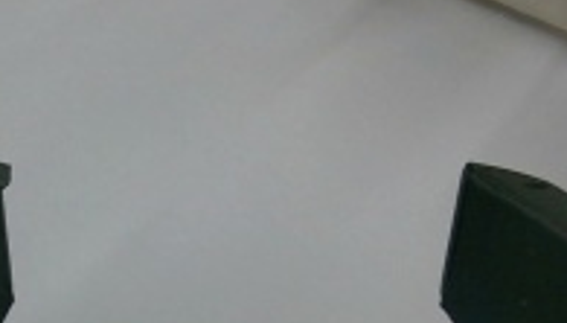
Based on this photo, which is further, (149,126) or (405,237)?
(149,126)

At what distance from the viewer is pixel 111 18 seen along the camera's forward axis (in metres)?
0.355

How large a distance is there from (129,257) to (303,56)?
0.511ft

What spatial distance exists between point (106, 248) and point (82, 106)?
0.088 meters

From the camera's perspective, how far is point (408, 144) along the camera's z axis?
310 mm

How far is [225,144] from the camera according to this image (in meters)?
0.296

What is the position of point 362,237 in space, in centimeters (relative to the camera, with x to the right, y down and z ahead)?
(3.1, 3.2, 26.7)

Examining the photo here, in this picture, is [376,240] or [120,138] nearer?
[376,240]

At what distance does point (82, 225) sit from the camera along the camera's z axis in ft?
0.827

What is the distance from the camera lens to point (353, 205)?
27.8cm

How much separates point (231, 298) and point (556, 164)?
0.169 metres

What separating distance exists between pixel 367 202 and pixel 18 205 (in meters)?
0.150

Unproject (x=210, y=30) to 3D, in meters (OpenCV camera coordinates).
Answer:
(-0.041, -0.072, 0.356)

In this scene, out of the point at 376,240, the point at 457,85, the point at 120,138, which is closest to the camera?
the point at 376,240

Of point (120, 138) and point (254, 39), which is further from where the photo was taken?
point (254, 39)

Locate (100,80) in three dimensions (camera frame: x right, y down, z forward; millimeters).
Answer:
(-93, -41, 317)

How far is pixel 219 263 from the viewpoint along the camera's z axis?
0.813 ft

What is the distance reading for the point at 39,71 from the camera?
0.317 m

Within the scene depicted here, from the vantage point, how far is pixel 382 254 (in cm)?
26.2

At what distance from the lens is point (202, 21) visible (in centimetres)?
36.1

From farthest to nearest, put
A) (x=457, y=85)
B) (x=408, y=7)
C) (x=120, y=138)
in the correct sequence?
(x=408, y=7), (x=457, y=85), (x=120, y=138)

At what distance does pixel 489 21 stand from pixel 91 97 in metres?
0.228

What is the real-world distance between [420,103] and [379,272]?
0.109m
